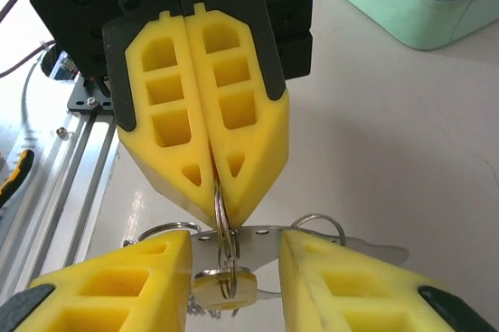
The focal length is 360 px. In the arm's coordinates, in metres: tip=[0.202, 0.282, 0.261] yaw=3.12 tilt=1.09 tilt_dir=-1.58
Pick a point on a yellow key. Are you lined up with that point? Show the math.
Yellow key: pixel (206, 290)
Going straight down, the gripper lands at: (236, 251)
Offset right in the picture ≈ -0.010 m
Offset up in the picture ≈ -0.007 m
Picture right, in the arm's axes = (cos(yaw), sin(yaw)) = (cos(3.12), sin(3.12)) = (-1.000, 0.022)
Picture up, in the arm's axes = (-sin(yaw), cos(yaw)) = (-0.022, -1.000)
Move = offset right * picture right + offset up * picture up = -0.010 * (-1.000, 0.022) + (-0.007) * (-0.022, -1.000) = (0.010, 0.007) m
New position = tip + move = (0.202, 0.282) + (0.010, 0.007) = (0.212, 0.289) m
Distance to move = sqrt(0.010^2 + 0.007^2) = 0.012 m
Lined up (within 0.02 m)? 0.012 < 0.02, so yes
